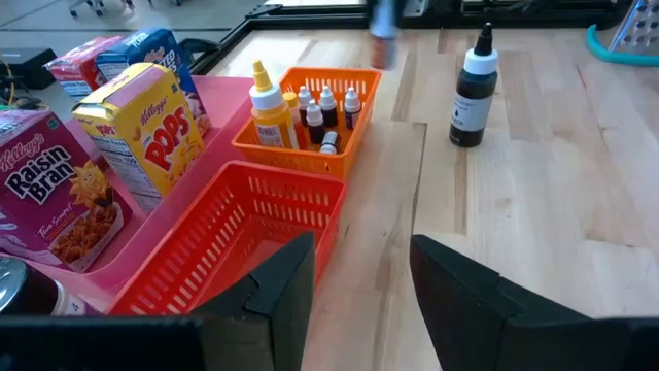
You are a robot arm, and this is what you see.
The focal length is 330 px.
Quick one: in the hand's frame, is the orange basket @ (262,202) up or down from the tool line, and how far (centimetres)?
Shift 5.9 cm down.
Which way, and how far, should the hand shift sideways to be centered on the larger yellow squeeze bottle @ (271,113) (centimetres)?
I'd say 6.5 cm to the left.
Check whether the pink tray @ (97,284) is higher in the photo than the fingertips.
No.
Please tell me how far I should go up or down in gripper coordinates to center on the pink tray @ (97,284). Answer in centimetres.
In the gripper's frame, the vertical correction needed to align with the pink tray @ (97,284) is 7.4 cm down.
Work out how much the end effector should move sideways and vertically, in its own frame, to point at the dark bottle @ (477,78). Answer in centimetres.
Shift 12.1 cm to the right and 4.7 cm up.
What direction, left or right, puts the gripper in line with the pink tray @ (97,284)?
The pink tray @ (97,284)? left.
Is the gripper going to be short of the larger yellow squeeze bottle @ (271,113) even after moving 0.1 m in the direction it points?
yes
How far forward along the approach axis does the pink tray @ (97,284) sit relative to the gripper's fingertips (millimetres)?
81 mm in the pointing direction.
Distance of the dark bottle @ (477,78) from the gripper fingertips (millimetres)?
The gap is 257 mm.
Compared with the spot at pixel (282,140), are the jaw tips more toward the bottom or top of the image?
The jaw tips are nearer the bottom of the image than the spot at pixel (282,140).
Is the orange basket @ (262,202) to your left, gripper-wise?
yes
